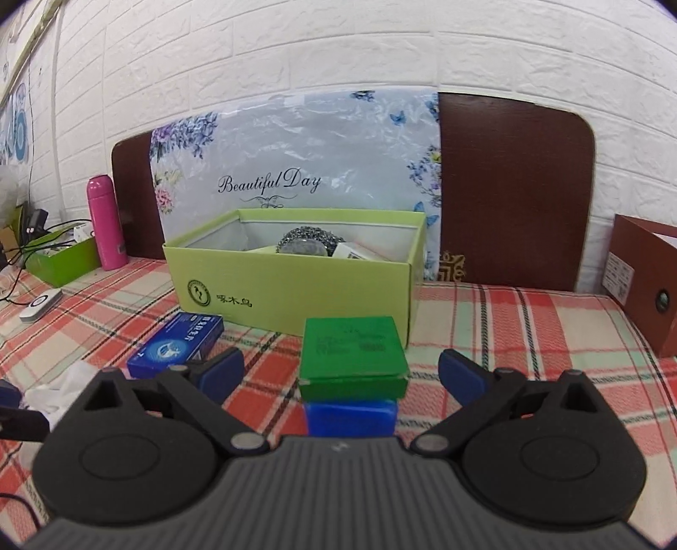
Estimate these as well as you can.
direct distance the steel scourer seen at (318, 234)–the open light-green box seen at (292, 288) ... 9.5cm
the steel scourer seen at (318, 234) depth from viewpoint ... 35.7cm
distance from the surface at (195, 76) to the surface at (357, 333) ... 50.4cm
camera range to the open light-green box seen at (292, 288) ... 28.4cm
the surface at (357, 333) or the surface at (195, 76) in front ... the surface at (357, 333)
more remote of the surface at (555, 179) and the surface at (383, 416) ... the surface at (555, 179)
